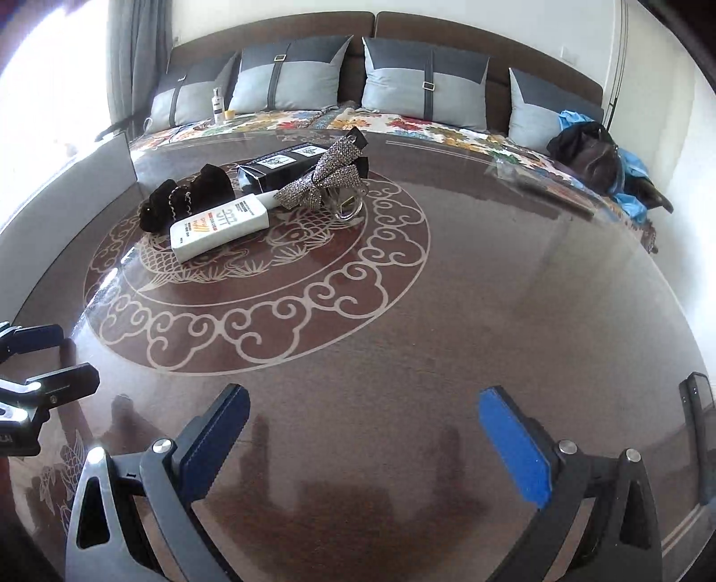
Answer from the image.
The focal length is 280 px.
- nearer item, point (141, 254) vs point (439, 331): Point (439, 331).
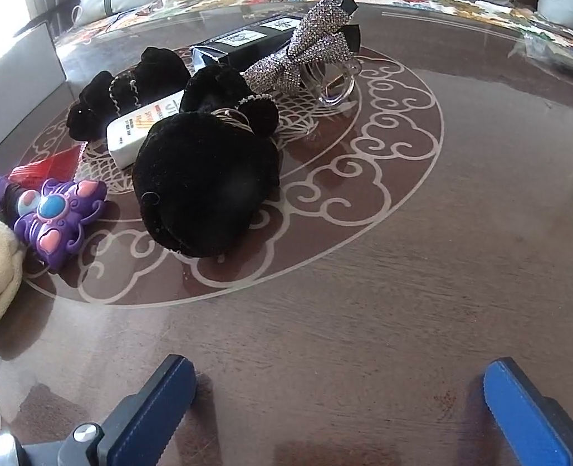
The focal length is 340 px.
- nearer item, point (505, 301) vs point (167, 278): Point (505, 301).
